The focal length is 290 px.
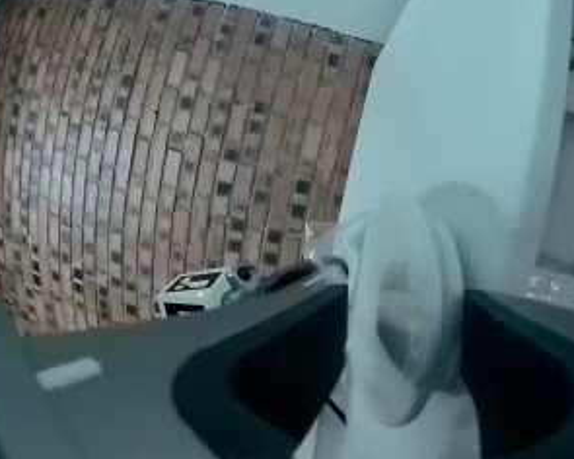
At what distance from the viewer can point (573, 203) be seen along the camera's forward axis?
176mm

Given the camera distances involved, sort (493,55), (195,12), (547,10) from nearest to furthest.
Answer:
(547,10), (493,55), (195,12)

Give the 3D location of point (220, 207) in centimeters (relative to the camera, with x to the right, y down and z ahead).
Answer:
(-21.6, -6.8, 102.4)

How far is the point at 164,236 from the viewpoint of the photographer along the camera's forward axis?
3.549 ft

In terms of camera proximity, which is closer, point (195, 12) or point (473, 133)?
point (473, 133)

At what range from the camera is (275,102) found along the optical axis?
35.59 inches

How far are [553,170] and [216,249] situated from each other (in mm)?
1048

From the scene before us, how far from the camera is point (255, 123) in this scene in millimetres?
932

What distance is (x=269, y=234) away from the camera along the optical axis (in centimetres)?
102.6

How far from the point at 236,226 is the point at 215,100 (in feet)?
1.348

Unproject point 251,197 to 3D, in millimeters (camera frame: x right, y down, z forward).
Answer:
(-114, -101, 1000)

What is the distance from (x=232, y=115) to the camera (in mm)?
938

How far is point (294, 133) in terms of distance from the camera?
36.32 inches

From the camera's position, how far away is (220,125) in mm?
952

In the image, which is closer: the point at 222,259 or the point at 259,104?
the point at 259,104

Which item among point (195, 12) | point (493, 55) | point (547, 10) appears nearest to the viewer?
point (547, 10)

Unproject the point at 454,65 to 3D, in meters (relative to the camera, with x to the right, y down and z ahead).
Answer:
(0.094, -0.096, 0.134)

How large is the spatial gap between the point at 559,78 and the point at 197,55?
3.467 feet

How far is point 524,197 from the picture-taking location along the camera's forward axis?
3.35 inches

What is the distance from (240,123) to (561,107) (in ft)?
3.126

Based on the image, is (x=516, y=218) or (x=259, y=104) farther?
(x=259, y=104)

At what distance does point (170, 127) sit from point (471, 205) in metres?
1.038

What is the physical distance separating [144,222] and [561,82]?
117.5cm
